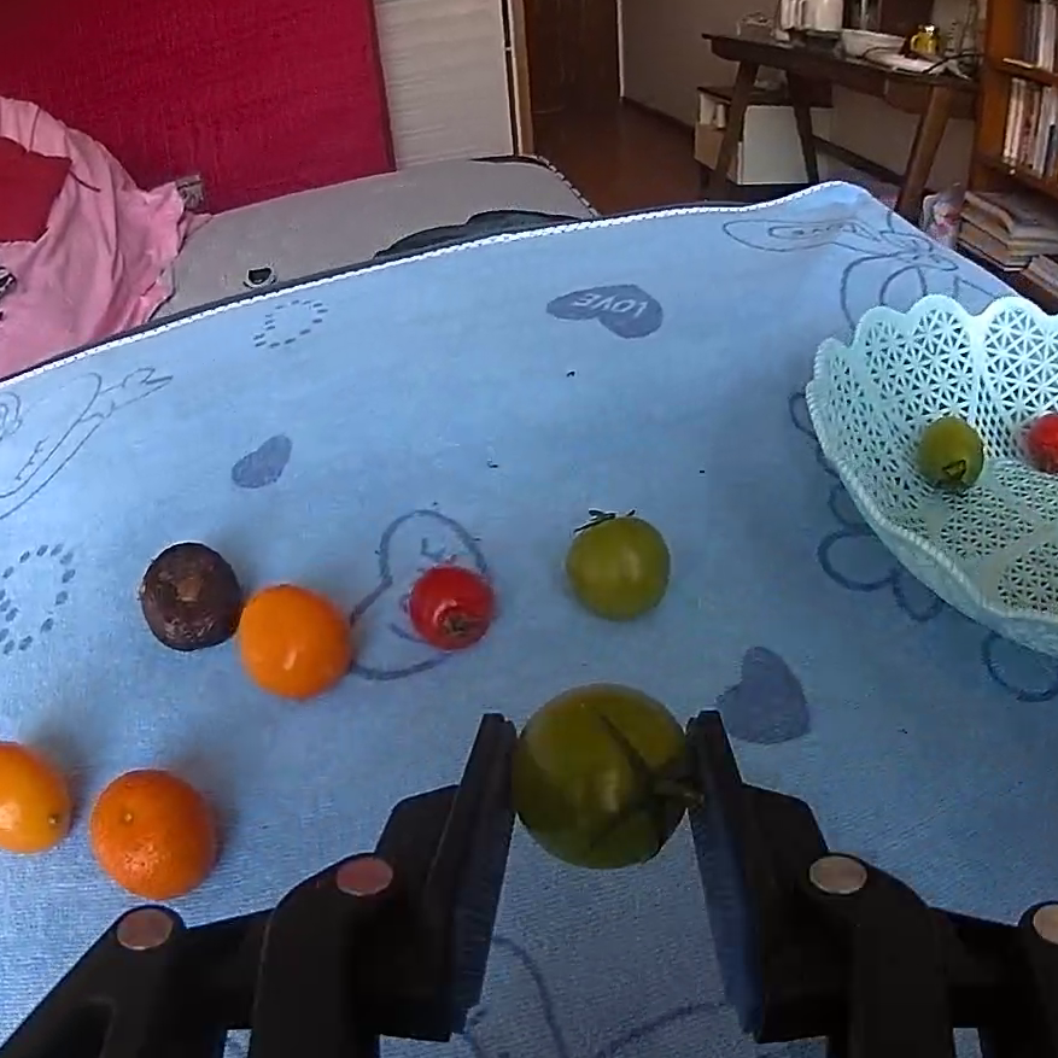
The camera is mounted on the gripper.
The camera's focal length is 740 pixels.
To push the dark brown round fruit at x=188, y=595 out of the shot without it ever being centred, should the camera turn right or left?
right
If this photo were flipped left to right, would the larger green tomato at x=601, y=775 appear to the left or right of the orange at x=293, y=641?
left
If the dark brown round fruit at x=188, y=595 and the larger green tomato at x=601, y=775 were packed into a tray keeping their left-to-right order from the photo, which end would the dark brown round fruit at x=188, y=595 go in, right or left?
left
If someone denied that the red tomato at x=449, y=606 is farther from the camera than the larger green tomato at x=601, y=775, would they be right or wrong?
wrong
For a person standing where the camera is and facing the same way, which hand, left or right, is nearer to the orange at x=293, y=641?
left
